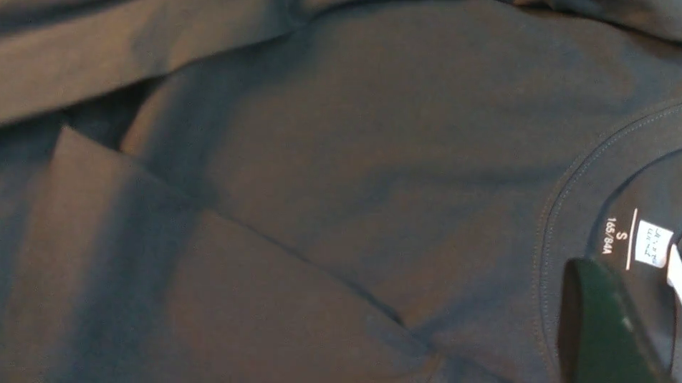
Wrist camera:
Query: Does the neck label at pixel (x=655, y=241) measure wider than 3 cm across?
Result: Nope
